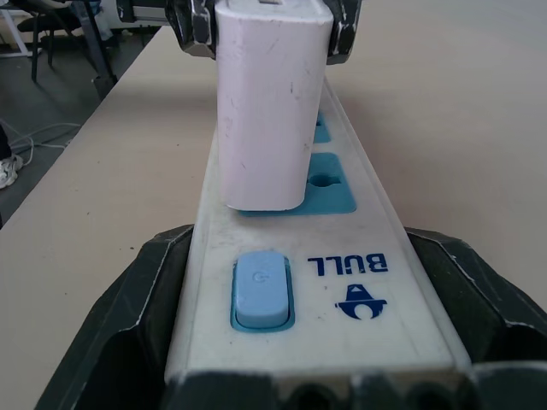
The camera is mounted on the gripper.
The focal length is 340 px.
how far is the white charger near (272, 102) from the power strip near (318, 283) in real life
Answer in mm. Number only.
41
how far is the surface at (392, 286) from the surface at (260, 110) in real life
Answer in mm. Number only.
48
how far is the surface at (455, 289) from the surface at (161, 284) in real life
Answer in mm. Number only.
62
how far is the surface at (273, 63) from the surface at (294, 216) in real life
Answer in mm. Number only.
39
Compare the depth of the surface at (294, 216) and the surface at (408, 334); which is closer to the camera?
surface at (408, 334)
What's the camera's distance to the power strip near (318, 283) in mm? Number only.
75
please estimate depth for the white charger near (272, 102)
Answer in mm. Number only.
73
